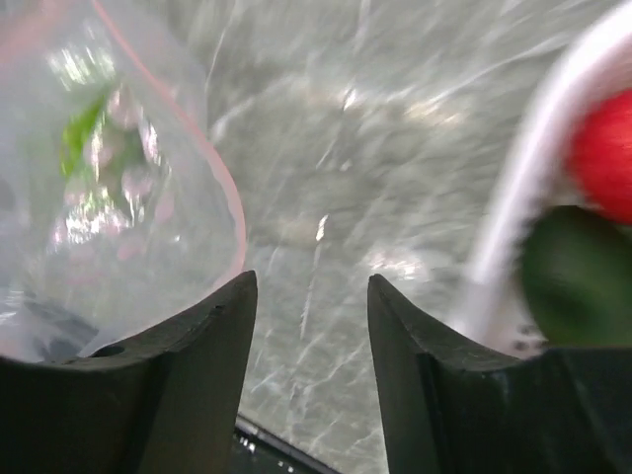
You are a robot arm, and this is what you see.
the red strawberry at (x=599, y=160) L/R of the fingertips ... right
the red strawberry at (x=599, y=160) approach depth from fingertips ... 49 mm
